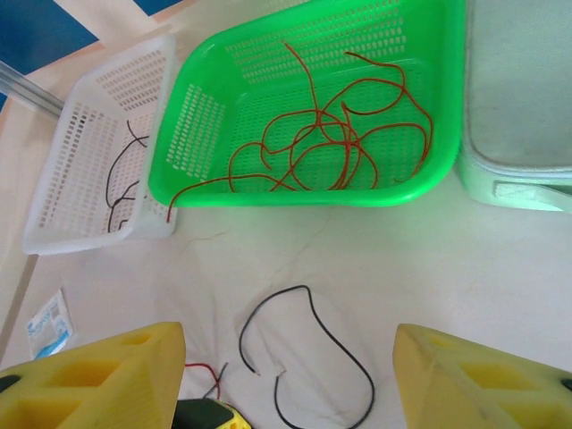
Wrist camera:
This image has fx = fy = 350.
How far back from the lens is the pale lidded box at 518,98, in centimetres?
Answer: 27.9
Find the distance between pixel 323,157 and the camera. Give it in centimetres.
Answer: 45.0
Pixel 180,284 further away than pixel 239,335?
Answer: yes
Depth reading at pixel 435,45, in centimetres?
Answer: 37.8
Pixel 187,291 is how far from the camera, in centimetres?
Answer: 48.7
